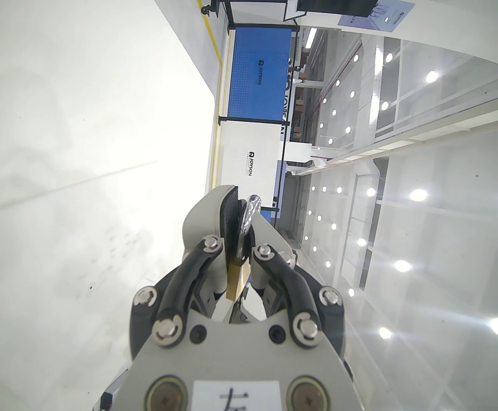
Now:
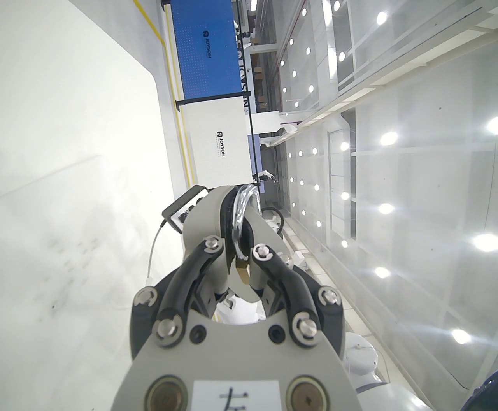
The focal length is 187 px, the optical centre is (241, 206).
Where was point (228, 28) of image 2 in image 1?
[282, 62]
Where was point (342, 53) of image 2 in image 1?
[386, 102]
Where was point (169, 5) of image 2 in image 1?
[234, 31]
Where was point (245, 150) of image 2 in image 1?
[272, 174]
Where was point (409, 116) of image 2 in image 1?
[443, 177]
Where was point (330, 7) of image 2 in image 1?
[382, 58]
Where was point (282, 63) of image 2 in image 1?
[325, 100]
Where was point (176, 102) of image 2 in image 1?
[218, 117]
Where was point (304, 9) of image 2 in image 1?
[356, 55]
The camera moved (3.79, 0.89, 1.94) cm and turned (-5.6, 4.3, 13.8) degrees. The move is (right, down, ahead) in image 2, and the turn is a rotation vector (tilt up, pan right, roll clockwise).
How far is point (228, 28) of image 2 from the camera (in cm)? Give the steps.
In image 1: (282, 62)
Lens distortion: too large to triangulate
Depth: about 251.5 cm
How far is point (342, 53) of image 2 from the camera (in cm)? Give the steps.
In image 1: (386, 102)
Lens distortion: too large to triangulate
Depth: about 361.6 cm
